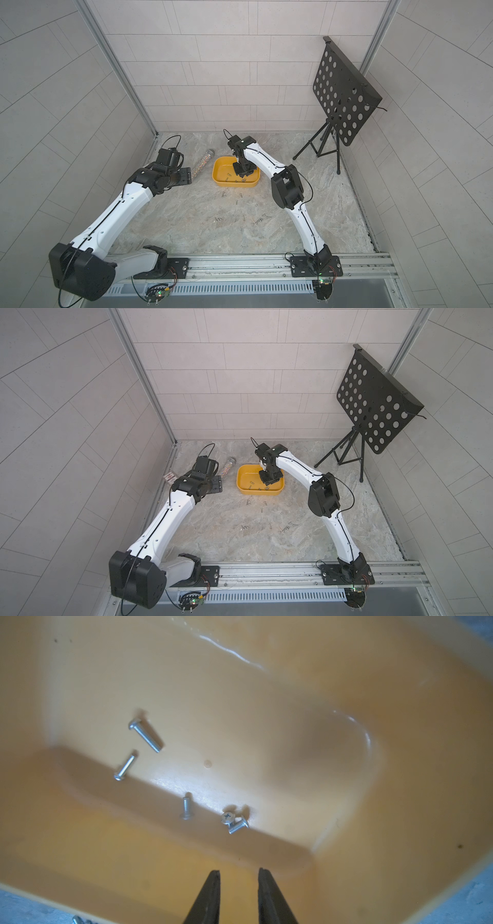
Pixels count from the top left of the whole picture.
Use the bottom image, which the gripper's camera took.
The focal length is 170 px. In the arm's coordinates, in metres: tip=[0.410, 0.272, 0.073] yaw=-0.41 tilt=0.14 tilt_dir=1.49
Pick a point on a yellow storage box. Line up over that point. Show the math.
Yellow storage box: pixel (79, 843)
Going straight down, the gripper lands at: (243, 822)
Error right in the image ≈ -0.117 m
Error up in the image ≈ -0.002 m
Image right, in the arm's axes = (cos(yaw), sin(yaw)) = (cos(-0.41), sin(-0.41)) = (0.917, -0.399)
Image up, in the arm's axes = (-sin(yaw), cos(yaw)) = (0.399, 0.917)
Move = error right * image right + error up * image up = -0.117 * (0.917, -0.399) + (-0.002) * (0.399, 0.917) = (-0.108, 0.045) m
Target = tip + move = (0.410, 0.272) + (-0.108, 0.045) = (0.302, 0.317) m
Length of the move = sqrt((-0.108)^2 + 0.045^2) = 0.117 m
Lined up before the move (within 0.02 m)? 0.117 >= 0.02, so no
